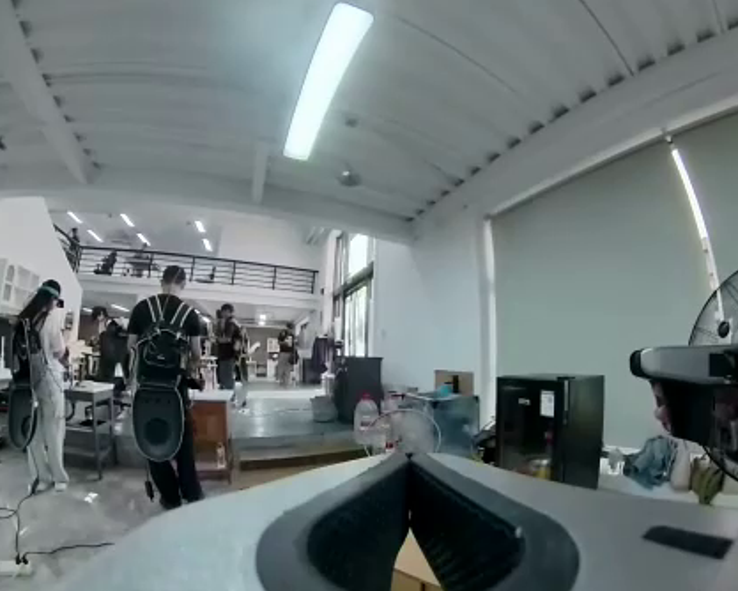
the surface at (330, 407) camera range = 3.34 m
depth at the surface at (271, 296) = 6.45 m
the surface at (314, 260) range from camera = 7.07 m
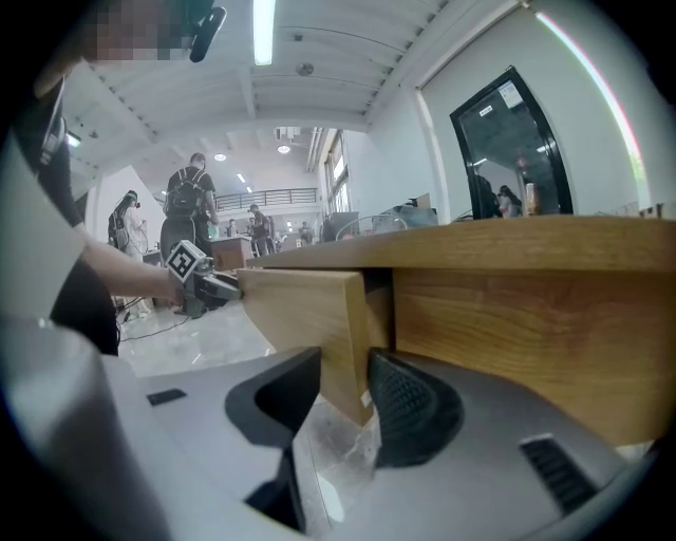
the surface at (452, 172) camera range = 1.38 m
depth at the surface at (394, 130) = 1.83 m
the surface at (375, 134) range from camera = 2.28 m
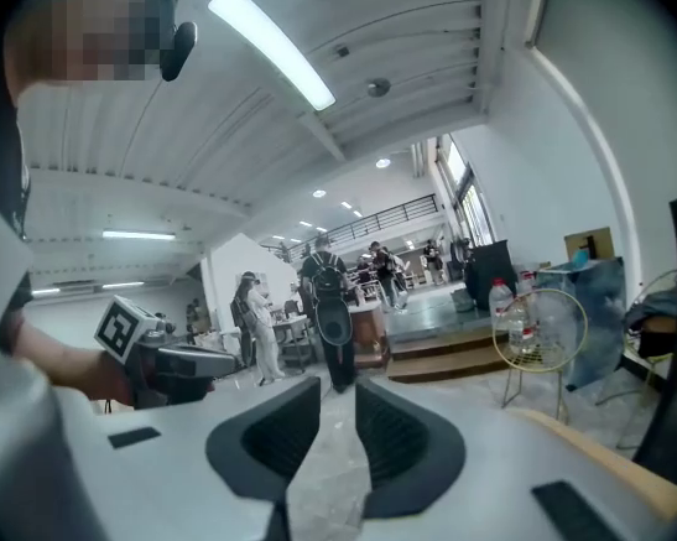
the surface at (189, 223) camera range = 2.93 m
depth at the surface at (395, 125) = 2.08 m
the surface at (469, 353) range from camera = 1.55 m
